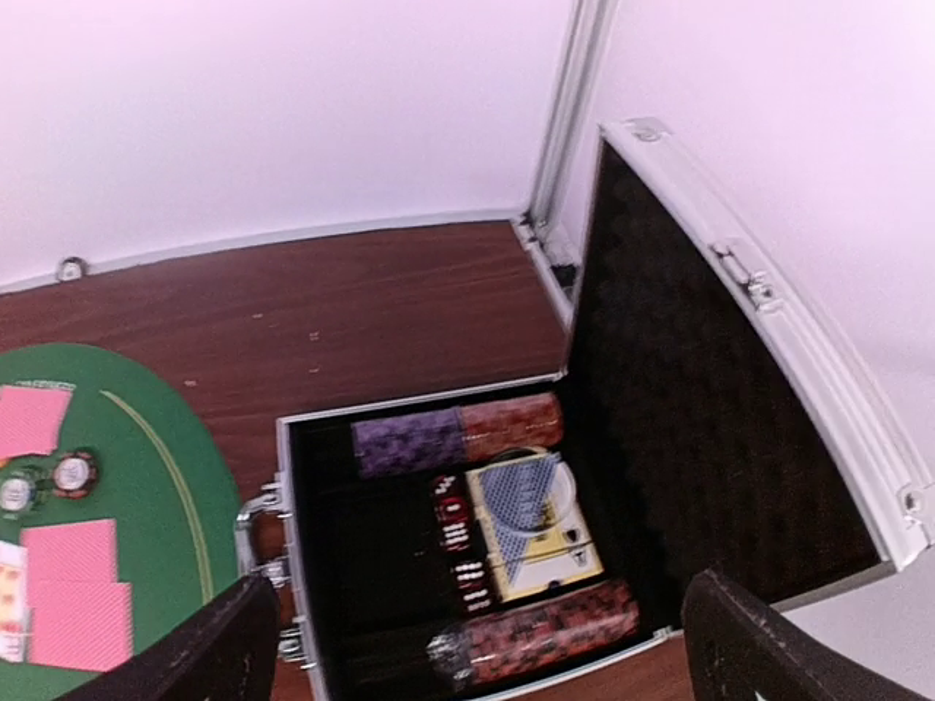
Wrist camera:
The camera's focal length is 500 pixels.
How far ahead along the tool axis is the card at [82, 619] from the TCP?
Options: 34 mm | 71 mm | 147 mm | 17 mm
71 mm
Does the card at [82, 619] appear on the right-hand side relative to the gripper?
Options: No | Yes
No
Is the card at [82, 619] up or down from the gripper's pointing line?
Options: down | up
down
